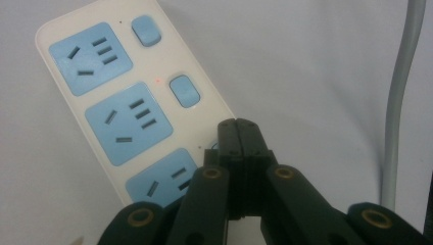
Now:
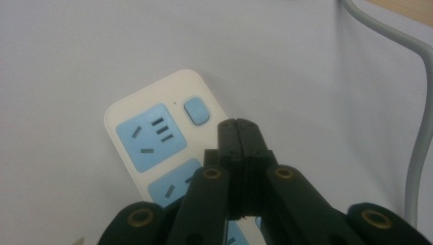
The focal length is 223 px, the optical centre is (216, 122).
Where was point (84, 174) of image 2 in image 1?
[22, 112]
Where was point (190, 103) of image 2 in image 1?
[138, 22]
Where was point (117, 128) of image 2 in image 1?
[50, 48]
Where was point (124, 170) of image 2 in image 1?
[69, 109]
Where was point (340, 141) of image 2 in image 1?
[319, 78]
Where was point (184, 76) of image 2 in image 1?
out of view
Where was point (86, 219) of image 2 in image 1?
[24, 162]
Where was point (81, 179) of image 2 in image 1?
[18, 118]
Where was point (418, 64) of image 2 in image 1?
out of view
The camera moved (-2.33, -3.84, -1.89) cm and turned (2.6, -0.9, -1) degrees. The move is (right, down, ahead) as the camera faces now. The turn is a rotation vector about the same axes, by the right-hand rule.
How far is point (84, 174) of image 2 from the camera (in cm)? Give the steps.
Match in image 1: (22, 112)
Lens distortion: small
With the camera's turn undone = (22, 112) rotated by (-2.6, 0.9, 1) degrees = (28, 119)
Disparity in x = 28 − 84 = -56 px
Pixels from centre = 28 − 216 = -188 px
Depth = (focal length × move right − pixels from centre × move ahead) / disparity = (223 × (-2.33) − (-188) × (-1.89)) / (-56) = (-519.59 − 355.32) / (-56) = -874.91 / (-56) = 15.6 cm
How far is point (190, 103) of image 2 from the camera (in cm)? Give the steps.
Match in image 1: (138, 22)
Lens distortion: small
With the camera's turn undone = (138, 22) rotated by (-2.6, 0.9, 1) degrees = (145, 33)
Disparity in y = 33 − 103 = -70 px
Pixels from centre = 33 − 122 = -89 px
Depth = (focal length × move down − pixels from centre × move ahead) / disparity = (223 × (-3.84) − (-89) × (-1.89)) / (-70) = (-856.32 − 168.21) / (-70) = -1024.53 / (-70) = 14.6 cm
